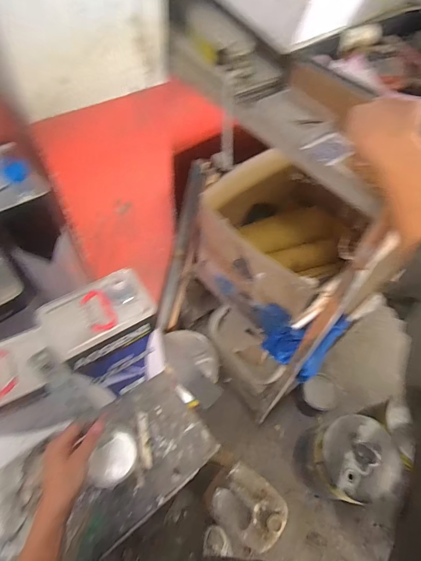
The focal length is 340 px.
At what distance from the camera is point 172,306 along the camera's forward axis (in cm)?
123.7

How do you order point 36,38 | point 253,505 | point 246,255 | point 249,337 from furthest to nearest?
point 249,337 > point 253,505 > point 246,255 > point 36,38

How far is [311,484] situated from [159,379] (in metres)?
0.994

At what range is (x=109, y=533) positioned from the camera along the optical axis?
59.4 centimetres

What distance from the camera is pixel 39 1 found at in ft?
1.509

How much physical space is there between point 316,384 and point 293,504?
474 millimetres

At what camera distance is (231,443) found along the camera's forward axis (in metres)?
1.473

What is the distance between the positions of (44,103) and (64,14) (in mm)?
126

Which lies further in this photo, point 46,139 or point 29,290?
point 29,290

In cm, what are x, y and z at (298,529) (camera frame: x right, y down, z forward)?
(33.7, 95.3, 131.6)

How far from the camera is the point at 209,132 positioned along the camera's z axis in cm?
82.1

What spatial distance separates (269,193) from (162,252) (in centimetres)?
41.8

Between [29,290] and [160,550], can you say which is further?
[160,550]

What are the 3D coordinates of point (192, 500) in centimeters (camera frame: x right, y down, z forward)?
(-7.0, 83.6, 130.7)

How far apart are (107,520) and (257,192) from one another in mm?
965

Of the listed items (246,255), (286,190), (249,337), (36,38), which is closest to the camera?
(36,38)

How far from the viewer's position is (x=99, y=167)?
2.402ft

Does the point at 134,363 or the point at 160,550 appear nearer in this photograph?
the point at 134,363

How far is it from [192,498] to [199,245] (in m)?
0.980

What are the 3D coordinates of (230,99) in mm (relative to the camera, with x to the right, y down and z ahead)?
(33, -303, 574)

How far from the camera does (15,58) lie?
475 mm

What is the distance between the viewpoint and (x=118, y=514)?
1.999ft

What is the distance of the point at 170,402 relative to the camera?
720mm
